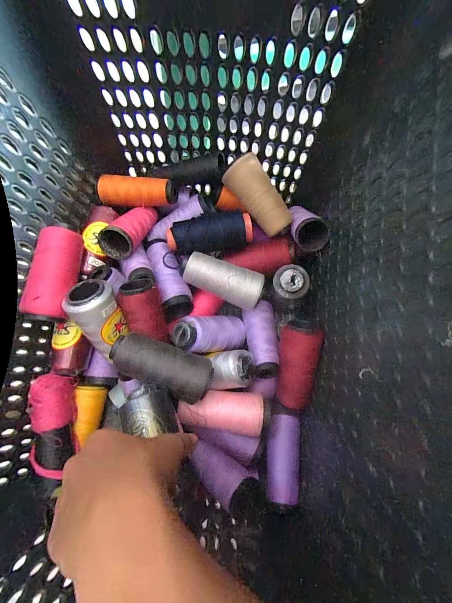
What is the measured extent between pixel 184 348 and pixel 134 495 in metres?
0.19

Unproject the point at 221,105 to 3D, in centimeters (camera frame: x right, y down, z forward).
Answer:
(-0.6, -23.7, 33.5)

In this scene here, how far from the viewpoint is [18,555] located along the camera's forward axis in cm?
25.5

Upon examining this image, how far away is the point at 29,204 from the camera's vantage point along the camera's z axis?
30.3 centimetres

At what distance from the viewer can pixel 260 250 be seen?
397 millimetres

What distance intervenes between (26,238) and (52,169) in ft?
0.29

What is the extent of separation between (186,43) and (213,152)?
12.7 centimetres

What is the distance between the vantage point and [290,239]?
392mm

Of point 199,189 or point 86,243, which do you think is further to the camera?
point 199,189

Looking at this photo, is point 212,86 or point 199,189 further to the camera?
point 199,189

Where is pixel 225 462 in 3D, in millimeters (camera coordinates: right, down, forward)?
(-1, 201, 346)

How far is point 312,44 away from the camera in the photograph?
266 mm

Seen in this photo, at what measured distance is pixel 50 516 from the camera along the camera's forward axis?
0.975 ft

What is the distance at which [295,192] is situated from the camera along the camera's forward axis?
0.44 meters

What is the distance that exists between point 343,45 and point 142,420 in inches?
15.79

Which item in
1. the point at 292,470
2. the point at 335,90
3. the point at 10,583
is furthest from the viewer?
the point at 292,470

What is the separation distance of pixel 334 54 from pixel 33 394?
47.5cm

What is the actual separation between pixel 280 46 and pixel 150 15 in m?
0.13

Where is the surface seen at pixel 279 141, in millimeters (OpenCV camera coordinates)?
(71, -212, 367)

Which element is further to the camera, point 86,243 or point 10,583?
point 86,243

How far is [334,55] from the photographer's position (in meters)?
0.27

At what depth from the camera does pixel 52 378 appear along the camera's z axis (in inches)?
13.01

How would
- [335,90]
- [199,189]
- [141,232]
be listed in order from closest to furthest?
[335,90], [141,232], [199,189]
